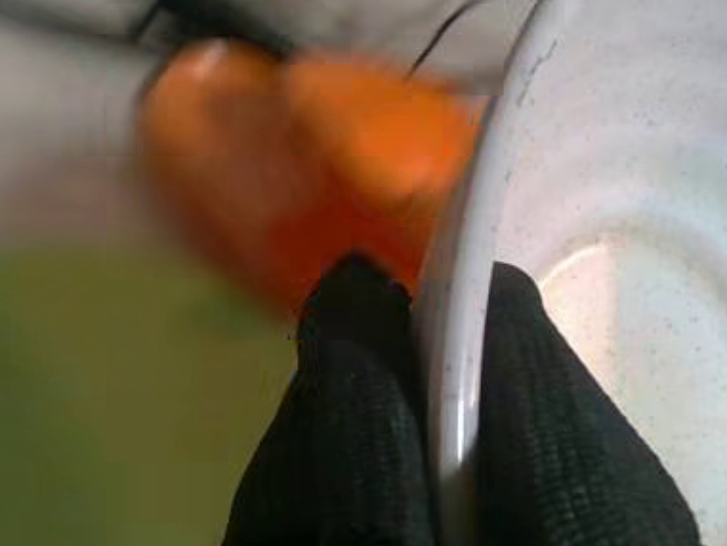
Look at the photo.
(1) Can you tell me whether the surface at (x=523, y=52) or the surface at (x=155, y=42) is closer to the camera?
(A) the surface at (x=155, y=42) (B) the surface at (x=523, y=52)
Solution: (B)
(2) In the actual world, the surface at (x=418, y=335) is how far from the surface at (x=472, y=420)?
Solution: 0.4 in
(3) Which has more distance from the camera: the surface at (x=235, y=128) or the surface at (x=472, y=420)?
(A) the surface at (x=235, y=128) (B) the surface at (x=472, y=420)
Solution: (A)
